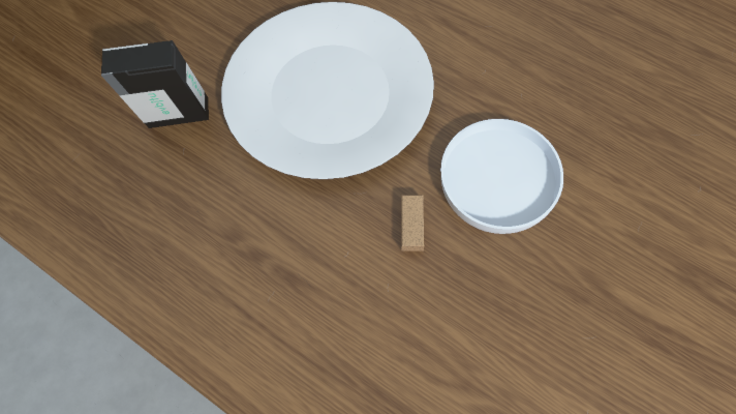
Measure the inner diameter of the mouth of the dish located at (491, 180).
0.11 m

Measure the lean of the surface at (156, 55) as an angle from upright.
90°

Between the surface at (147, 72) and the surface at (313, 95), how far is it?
0.16 m

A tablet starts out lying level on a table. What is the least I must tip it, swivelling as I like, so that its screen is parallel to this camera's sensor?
23°

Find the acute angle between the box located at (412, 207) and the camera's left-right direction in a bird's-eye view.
89°

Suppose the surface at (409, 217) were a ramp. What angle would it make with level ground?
0°

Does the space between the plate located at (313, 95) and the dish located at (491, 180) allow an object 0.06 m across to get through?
No

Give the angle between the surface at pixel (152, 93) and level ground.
90°

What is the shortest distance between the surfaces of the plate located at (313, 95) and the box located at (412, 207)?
0.04 m

